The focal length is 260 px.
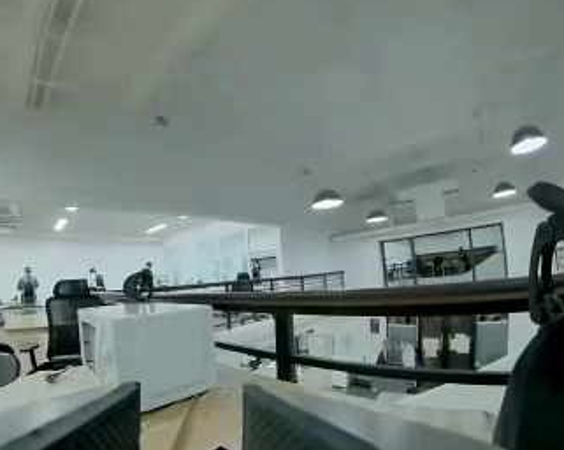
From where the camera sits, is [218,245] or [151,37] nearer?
[151,37]

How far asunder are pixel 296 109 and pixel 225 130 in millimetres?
1074

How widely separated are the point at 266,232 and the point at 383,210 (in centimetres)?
276.8

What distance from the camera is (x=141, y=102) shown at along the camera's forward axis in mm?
2913

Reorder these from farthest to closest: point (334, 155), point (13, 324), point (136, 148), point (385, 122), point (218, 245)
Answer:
point (218, 245) → point (334, 155) → point (385, 122) → point (136, 148) → point (13, 324)

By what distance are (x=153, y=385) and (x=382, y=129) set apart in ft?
15.595

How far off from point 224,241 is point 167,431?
586.4 centimetres

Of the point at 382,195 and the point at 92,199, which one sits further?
the point at 382,195

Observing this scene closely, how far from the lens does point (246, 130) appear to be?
4031 millimetres

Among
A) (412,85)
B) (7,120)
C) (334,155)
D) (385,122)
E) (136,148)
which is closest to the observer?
(7,120)

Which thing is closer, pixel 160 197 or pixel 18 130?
pixel 18 130

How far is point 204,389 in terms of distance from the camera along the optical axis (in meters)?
0.626

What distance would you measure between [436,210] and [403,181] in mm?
902

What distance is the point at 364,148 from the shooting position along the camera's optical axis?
15.982 feet

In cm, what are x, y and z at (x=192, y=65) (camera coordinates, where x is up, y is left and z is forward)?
(184.8, 90.3, 271.8)

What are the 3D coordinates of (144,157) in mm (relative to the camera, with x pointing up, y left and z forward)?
(973, 1798, 3242)

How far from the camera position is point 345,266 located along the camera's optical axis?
7167 millimetres

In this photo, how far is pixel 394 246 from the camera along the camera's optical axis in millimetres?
6818

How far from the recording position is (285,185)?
5353mm

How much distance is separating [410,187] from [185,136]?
15.321 feet

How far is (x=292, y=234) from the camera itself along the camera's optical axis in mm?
6128

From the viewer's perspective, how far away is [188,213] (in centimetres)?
385.8

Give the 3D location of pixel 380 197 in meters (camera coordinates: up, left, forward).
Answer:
(0.625, -2.243, 6.290)
